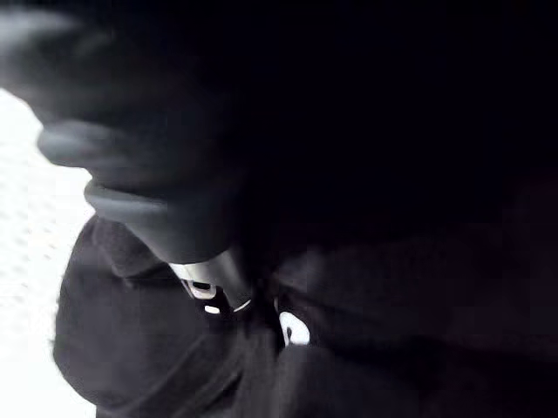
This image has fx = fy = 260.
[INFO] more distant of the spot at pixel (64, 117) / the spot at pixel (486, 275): spot at pixel (486, 275)
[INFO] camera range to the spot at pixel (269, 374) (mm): 81
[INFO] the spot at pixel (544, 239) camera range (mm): 64
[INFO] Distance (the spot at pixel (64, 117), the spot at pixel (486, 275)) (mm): 106
